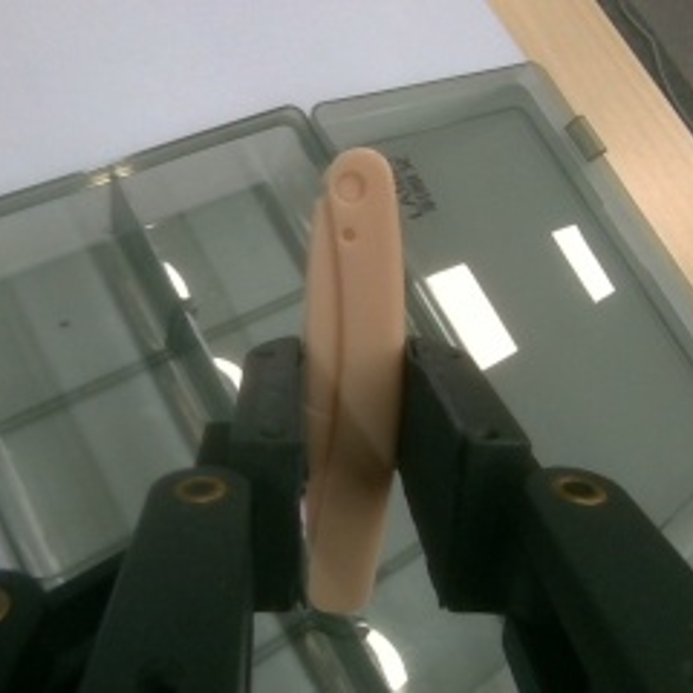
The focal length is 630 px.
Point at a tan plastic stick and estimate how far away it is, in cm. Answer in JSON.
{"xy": [356, 278], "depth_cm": 8.1}
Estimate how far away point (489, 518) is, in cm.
7.1
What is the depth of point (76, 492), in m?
0.189
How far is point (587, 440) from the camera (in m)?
0.230
